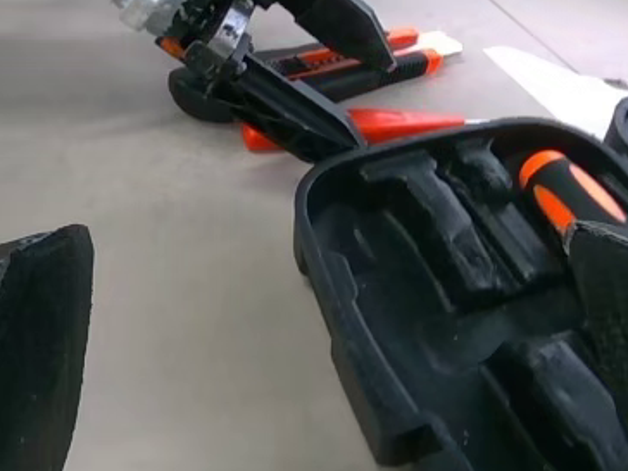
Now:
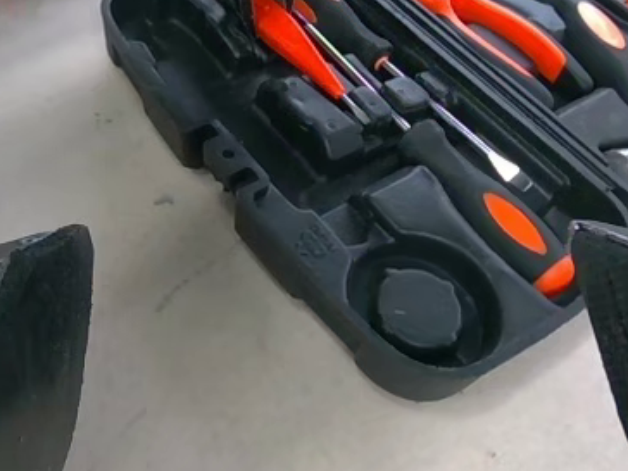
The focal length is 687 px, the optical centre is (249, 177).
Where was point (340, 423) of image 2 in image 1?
out of view
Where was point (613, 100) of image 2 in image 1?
out of view
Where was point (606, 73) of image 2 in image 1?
out of view
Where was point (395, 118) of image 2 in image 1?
out of view
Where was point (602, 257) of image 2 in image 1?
on the gripper
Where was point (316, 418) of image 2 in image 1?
out of view
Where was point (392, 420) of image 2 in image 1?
out of view
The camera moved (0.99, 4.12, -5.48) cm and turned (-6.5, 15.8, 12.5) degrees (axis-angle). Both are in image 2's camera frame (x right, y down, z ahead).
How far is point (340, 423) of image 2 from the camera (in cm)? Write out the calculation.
Match in image 1: out of view, so can't triangulate
Estimated depth ≈ 22.1 cm
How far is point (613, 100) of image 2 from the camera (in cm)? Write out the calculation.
Match in image 1: out of view, so can't triangulate
Estimated depth ≈ 30.9 cm
